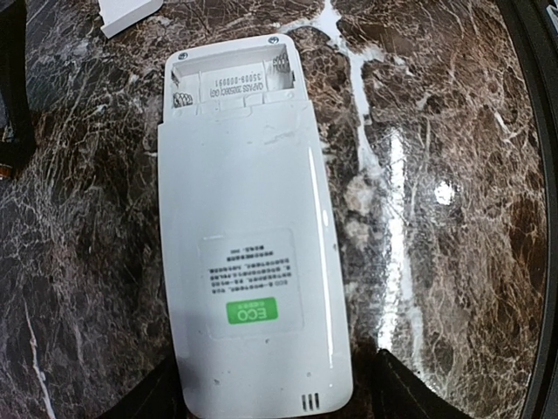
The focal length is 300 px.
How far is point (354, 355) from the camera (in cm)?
9.6
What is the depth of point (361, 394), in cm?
9.3
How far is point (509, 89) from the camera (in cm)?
10.9
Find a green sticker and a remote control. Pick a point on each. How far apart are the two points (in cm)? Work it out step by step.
Green sticker: at (251, 311), depth ≈ 8.4 cm
Remote control: at (254, 236), depth ≈ 8.7 cm
Gap across the image ≈ 2.2 cm
Depth gap = 8.7 - 8.4 = 0.3 cm
Distance = √(gap across the image² + depth gap²) = √(2.2² + 0.3²) = 2.2 cm
